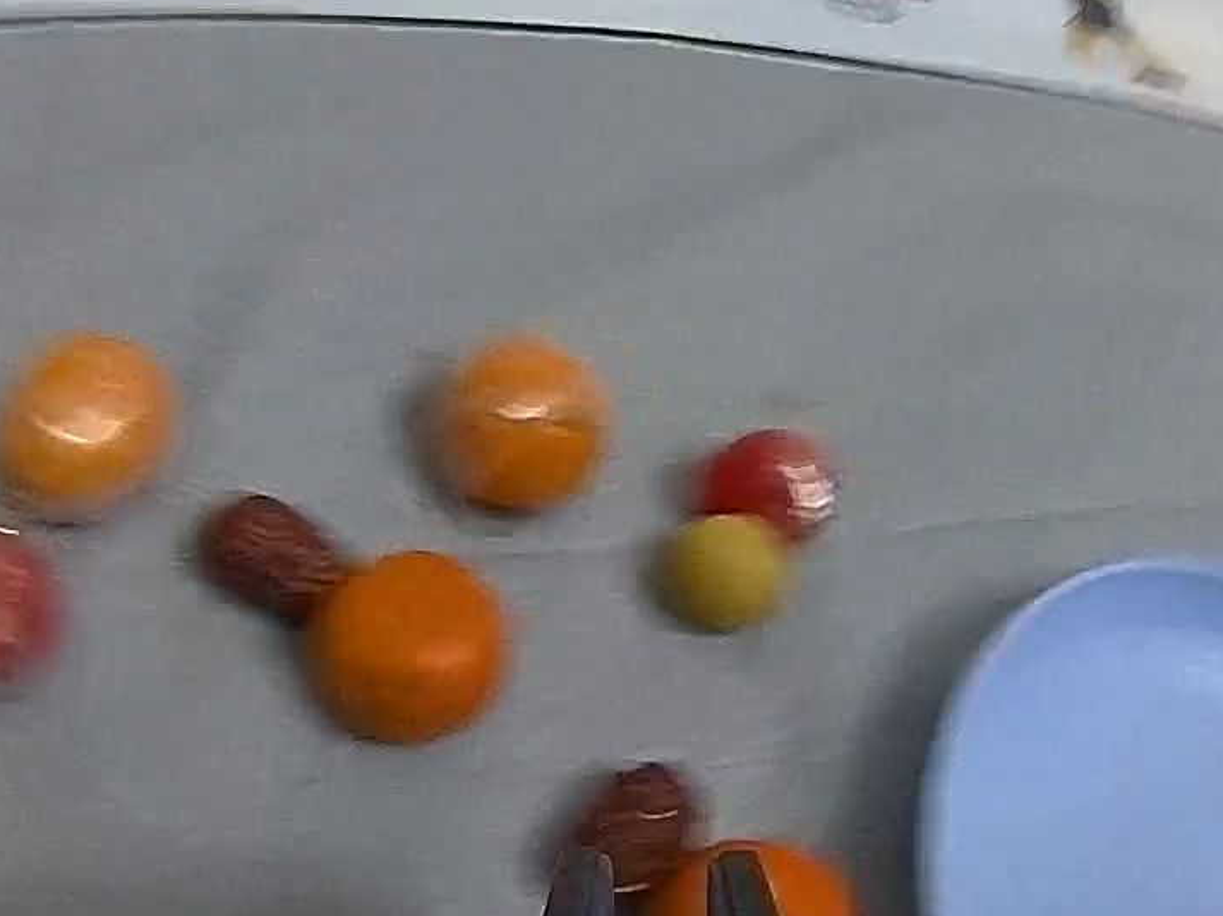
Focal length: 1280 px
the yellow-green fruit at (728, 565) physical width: 1.2 inches
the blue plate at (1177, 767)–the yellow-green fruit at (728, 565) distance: 5.1 inches
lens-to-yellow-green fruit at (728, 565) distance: 11.3 inches
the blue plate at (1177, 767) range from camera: 12.0 inches
